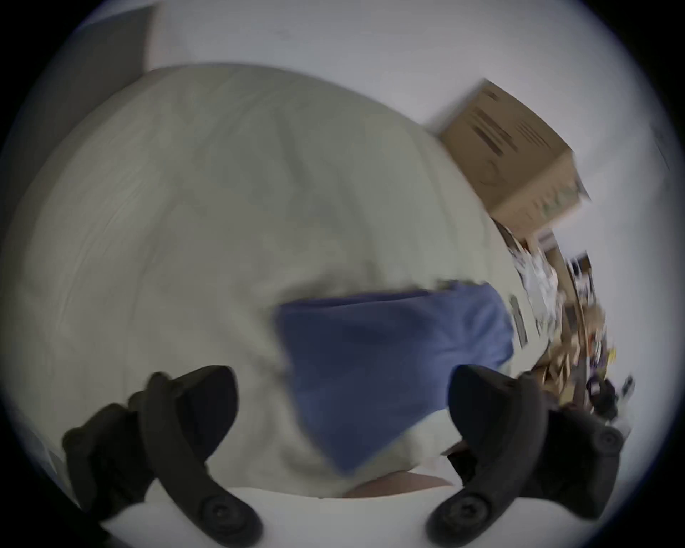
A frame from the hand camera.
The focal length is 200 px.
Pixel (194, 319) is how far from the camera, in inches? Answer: 5.7 in
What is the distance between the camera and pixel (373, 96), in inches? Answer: 27.6 in
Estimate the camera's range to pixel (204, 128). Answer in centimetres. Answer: 23.9 cm
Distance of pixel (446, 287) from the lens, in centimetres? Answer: 29.2 cm
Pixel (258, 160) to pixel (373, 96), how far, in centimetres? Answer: 84.3 cm
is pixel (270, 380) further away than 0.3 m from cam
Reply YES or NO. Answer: NO
